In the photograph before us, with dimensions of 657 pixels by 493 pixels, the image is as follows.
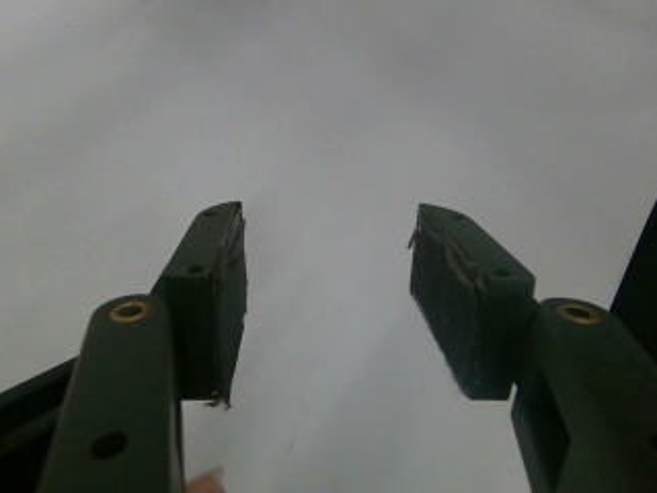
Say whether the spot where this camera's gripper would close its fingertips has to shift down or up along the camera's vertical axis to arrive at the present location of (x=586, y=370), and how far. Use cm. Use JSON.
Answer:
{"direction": "down", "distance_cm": 2.2}

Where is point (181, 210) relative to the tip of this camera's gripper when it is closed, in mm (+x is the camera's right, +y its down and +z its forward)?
(-57, -10, 67)

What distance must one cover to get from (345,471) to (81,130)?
16.6cm

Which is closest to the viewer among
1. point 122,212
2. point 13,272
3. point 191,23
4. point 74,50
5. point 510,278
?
point 510,278

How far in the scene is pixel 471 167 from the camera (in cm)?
23.2

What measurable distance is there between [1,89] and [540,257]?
251mm

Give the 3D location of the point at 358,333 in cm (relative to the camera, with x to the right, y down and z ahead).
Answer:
(1.1, 3.4, 17.6)

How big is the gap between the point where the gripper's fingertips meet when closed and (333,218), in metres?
0.09

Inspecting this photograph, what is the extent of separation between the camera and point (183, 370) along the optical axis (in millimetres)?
80

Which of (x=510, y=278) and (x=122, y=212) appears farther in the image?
(x=122, y=212)

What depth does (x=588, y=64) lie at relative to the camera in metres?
0.30

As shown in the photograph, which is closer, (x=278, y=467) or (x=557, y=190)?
(x=278, y=467)

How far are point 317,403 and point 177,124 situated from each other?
13.0 cm

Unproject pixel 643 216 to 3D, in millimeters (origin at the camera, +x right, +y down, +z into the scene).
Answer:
(175, -17, 257)

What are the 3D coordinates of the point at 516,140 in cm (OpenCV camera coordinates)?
(10.3, -5.8, 25.1)

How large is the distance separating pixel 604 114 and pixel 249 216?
0.24 m

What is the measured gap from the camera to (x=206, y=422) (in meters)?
0.15

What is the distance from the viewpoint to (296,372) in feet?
0.53

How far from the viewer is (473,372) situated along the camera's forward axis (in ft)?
0.27

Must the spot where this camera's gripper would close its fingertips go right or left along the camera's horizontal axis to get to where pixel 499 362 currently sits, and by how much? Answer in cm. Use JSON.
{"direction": "right", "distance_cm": 3.3}

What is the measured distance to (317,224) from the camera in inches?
7.52

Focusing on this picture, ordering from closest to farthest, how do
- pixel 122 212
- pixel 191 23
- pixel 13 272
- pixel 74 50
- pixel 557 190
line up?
1. pixel 13 272
2. pixel 122 212
3. pixel 74 50
4. pixel 191 23
5. pixel 557 190

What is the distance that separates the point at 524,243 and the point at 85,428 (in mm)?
211

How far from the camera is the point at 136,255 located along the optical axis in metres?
0.16

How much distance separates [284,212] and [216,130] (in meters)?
0.05

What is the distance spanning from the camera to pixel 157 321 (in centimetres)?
7.3

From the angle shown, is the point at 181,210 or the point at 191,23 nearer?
the point at 181,210
